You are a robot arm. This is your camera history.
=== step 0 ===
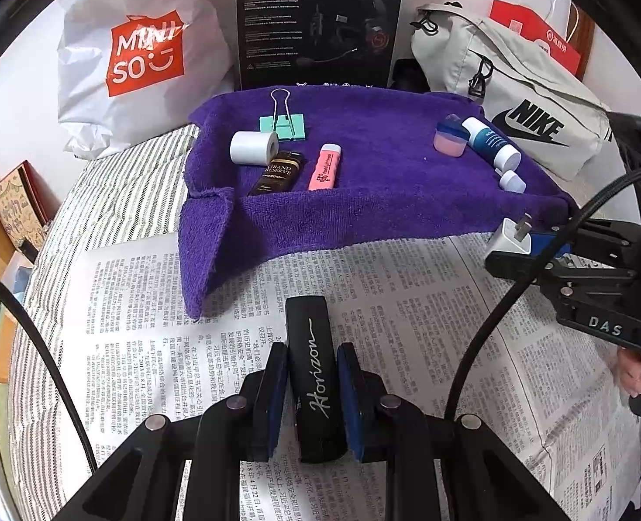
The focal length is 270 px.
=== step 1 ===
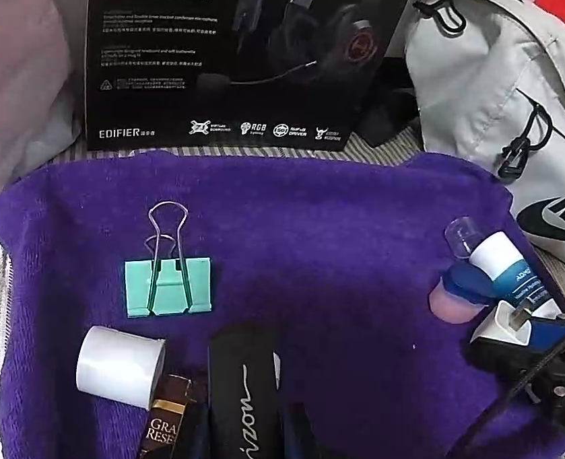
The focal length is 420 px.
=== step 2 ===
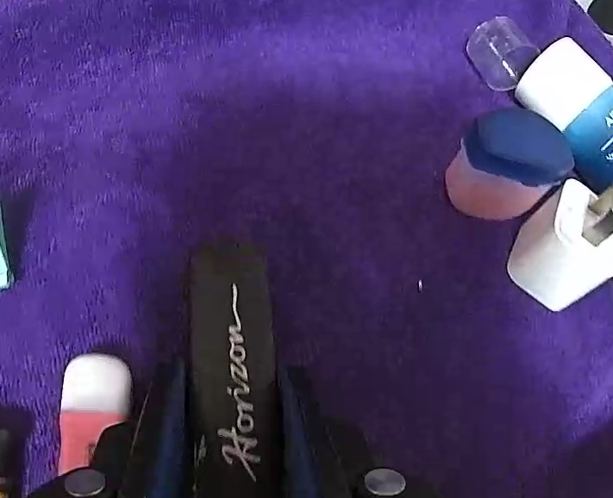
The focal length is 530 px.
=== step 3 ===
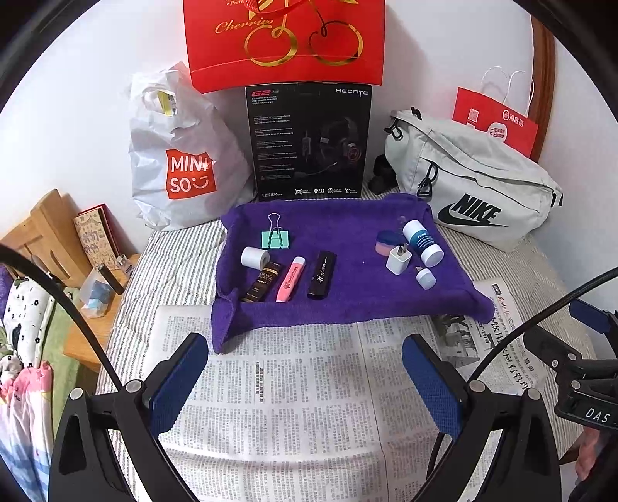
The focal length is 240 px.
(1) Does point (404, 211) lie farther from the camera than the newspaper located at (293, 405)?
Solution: Yes
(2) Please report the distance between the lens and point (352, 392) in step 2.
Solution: 135 mm
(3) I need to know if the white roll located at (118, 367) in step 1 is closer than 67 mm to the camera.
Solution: No
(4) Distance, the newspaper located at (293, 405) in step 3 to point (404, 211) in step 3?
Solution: 357 mm
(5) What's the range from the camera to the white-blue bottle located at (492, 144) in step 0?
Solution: 230 mm
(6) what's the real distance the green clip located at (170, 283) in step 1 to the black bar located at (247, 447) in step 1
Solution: 104 mm
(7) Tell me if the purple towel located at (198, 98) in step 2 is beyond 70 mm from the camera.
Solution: Yes
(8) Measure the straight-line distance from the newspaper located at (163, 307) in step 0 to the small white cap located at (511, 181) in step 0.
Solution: 300 mm
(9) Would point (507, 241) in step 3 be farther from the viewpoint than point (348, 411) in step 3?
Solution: Yes
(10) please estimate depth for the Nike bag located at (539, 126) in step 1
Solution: 275 mm
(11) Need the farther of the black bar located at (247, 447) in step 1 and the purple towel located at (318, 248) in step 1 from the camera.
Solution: The purple towel
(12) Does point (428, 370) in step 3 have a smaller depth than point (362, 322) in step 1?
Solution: Yes
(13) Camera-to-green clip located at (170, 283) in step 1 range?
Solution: 188 mm
